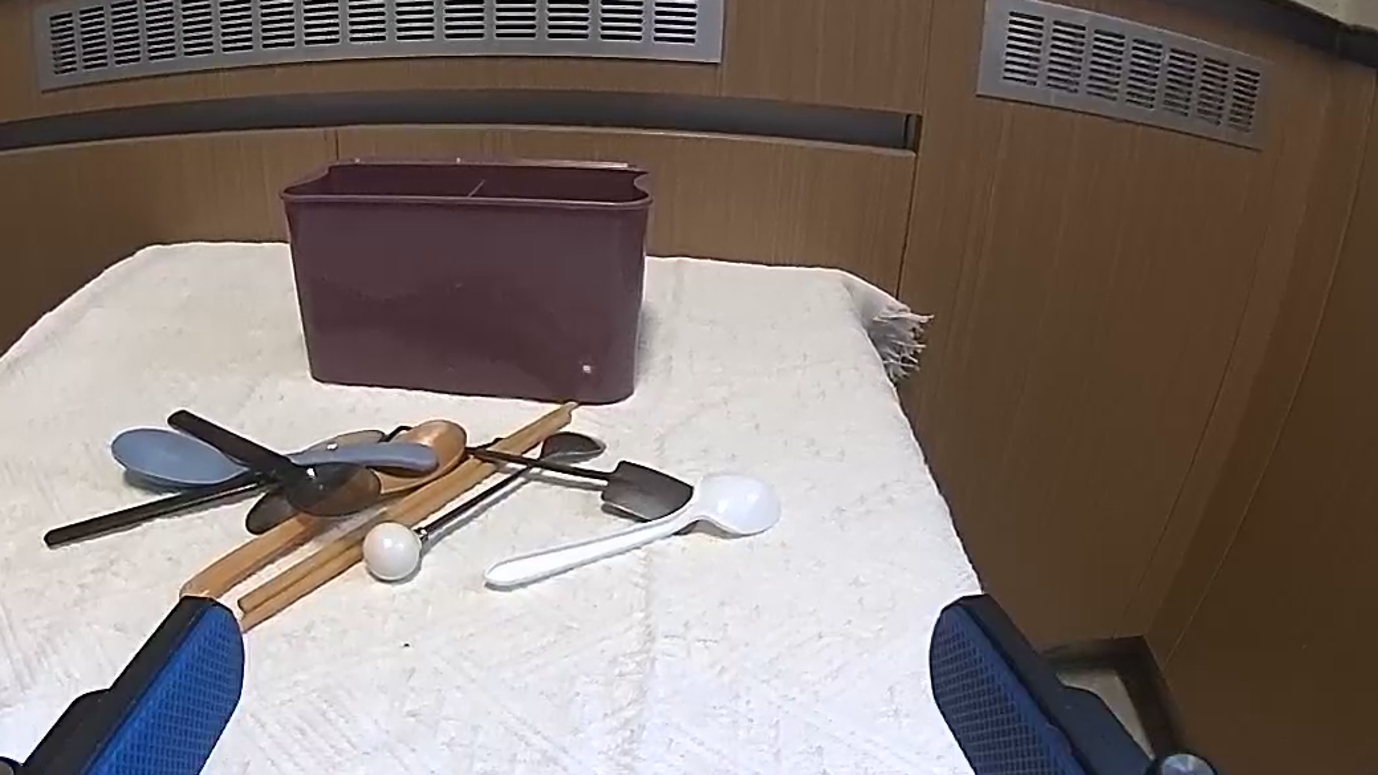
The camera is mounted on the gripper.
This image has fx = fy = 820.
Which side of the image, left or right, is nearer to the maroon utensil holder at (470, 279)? left
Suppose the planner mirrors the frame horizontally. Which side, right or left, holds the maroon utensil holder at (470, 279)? right
